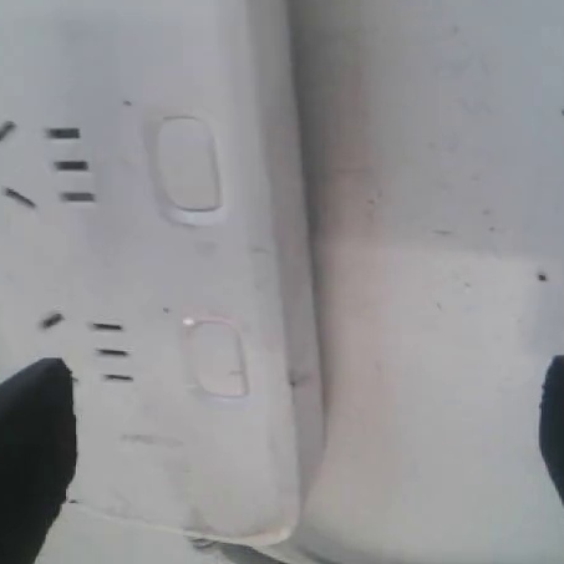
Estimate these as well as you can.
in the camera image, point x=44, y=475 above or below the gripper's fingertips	below
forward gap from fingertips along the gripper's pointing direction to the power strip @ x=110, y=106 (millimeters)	18
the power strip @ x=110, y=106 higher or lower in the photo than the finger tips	higher
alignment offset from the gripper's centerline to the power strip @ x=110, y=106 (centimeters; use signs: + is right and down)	-3.8, -5.4
